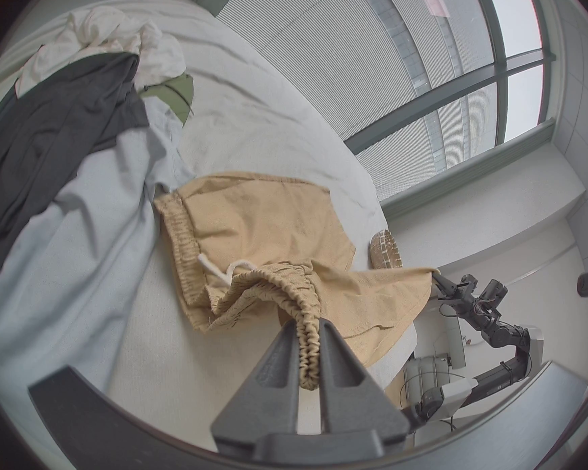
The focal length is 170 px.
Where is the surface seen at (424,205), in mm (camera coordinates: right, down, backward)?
(1530, -335, -1721)

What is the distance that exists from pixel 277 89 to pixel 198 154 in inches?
23.41

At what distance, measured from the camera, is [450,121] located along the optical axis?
970 millimetres

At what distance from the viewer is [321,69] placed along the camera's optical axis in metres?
0.83

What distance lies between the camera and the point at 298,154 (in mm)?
487

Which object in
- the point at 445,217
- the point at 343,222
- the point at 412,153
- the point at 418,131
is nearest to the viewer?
the point at 343,222

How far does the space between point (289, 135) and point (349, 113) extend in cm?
98.5

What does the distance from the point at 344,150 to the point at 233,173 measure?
40.02 inches

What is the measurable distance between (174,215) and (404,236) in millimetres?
2206

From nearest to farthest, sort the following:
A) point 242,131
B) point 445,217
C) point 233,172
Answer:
point 233,172 < point 242,131 < point 445,217

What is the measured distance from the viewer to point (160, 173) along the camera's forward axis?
0.16m

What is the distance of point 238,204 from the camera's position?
25.9 centimetres

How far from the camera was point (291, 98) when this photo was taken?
0.68 m

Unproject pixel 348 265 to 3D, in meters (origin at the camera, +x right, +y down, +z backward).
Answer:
(0.153, 0.087, -0.475)

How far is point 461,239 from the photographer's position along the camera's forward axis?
138.7 centimetres

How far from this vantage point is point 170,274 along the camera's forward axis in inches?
6.59

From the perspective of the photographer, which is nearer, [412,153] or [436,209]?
[412,153]

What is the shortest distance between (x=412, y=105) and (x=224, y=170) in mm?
1522

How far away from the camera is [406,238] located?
1.82 meters

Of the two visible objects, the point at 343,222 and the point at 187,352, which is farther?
the point at 343,222

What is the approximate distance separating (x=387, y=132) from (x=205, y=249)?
1507 mm

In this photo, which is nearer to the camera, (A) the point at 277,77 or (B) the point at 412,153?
(A) the point at 277,77

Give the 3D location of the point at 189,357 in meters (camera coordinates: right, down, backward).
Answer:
(-0.111, 0.129, -0.145)
